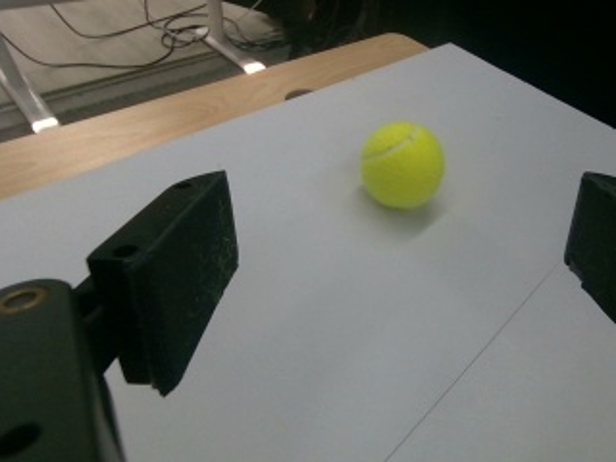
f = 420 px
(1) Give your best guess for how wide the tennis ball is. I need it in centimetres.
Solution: 6.2 cm.
